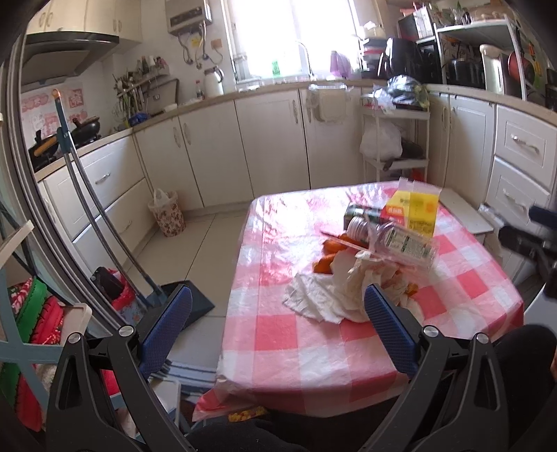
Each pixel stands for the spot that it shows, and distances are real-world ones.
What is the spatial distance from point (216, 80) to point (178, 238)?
3.930 feet

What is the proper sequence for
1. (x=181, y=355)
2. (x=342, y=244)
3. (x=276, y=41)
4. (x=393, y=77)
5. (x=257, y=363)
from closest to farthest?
(x=257, y=363), (x=342, y=244), (x=181, y=355), (x=393, y=77), (x=276, y=41)

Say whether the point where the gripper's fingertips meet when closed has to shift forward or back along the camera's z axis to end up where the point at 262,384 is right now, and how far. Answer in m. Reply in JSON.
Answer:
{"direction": "forward", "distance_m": 0.063}

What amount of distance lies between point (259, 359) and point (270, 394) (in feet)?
0.154

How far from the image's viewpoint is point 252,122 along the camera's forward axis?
1.138 meters

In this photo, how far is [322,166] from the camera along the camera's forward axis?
1256 millimetres

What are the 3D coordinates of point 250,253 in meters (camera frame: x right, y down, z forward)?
(-0.051, 0.053, 0.408)

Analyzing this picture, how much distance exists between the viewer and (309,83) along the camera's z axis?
0.989 m

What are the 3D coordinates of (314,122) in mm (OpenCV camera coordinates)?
(216, -590, 1110)

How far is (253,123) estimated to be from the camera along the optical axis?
114.0 cm

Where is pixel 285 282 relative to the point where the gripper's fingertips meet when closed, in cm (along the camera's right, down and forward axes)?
(1.5, 5.5, 20.3)

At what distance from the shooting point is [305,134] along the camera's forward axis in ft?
3.811

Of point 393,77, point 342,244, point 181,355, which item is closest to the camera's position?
point 342,244

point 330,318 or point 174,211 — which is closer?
point 330,318

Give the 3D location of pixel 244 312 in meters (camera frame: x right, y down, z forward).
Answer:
(-0.047, 0.125, 0.291)

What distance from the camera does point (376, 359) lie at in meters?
0.195

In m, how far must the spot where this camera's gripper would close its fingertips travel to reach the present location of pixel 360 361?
0.172

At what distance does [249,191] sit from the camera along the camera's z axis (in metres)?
1.386

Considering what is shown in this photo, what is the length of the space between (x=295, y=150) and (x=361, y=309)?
111.4 centimetres

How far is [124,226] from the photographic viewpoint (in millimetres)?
1068

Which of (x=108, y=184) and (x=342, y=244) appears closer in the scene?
(x=342, y=244)

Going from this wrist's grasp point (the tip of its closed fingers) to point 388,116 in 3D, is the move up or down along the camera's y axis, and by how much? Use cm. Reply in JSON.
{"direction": "up", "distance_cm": 54.8}

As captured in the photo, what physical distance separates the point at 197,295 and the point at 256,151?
0.872 metres

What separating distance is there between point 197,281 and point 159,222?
0.603m

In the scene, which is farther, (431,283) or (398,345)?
(431,283)

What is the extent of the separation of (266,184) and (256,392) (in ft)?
4.107

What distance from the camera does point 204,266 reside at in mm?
1040
